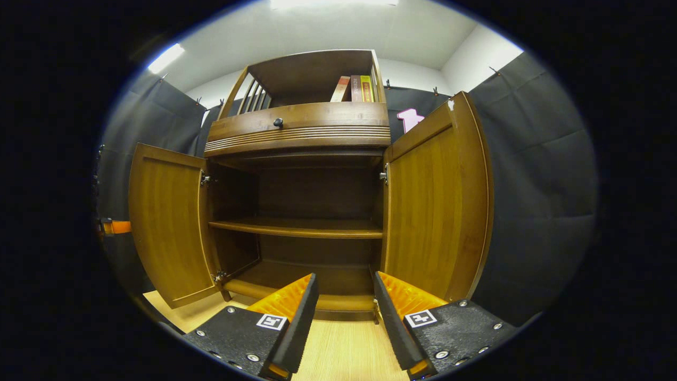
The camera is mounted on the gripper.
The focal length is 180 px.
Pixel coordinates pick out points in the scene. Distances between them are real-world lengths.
Calculate the distance from point x=450, y=283 to point x=257, y=145. -> 50.4 cm.
Can you tell me which is farther away, the shoe cabinet at x=300, y=211 or point x=448, y=88? -> Point x=448, y=88.
What's the length of the vector from point x=289, y=269 to point x=281, y=263? -> 9.3 cm.
Find which of point x=281, y=263 and point x=257, y=145 lies farther from the camera. -> Point x=281, y=263.
